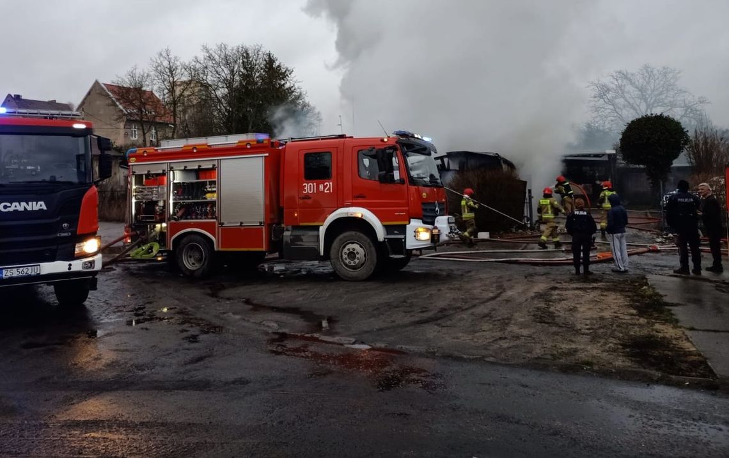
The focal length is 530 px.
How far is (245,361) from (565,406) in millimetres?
2845

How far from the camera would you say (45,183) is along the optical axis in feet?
22.7

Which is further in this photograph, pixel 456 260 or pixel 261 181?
pixel 456 260

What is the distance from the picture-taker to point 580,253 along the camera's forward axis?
9.45m

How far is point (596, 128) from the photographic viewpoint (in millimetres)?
47844

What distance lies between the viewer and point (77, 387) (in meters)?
4.38

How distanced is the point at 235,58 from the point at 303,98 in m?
3.95

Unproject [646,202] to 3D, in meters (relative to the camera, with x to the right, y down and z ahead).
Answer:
(13.87, -1.30, 26.20)

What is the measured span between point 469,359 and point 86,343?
4118 millimetres

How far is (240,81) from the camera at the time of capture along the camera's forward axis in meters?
26.5

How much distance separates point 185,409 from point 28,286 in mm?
7599

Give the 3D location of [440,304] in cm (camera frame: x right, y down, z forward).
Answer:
(105, 105, 738)

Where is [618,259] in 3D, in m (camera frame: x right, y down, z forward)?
(4.56, 0.54, 9.56)

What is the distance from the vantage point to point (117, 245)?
16.9m

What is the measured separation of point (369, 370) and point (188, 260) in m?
6.71

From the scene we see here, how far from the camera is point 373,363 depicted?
4930 mm

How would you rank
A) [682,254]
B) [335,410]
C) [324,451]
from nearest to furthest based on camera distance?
1. [324,451]
2. [335,410]
3. [682,254]

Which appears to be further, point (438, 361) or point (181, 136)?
point (181, 136)

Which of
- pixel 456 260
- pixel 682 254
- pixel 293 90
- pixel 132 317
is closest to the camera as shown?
pixel 132 317

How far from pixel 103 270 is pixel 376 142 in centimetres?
703

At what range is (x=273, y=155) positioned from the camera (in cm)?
977

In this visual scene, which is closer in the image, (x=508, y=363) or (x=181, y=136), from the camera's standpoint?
(x=508, y=363)

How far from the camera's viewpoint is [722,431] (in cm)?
334
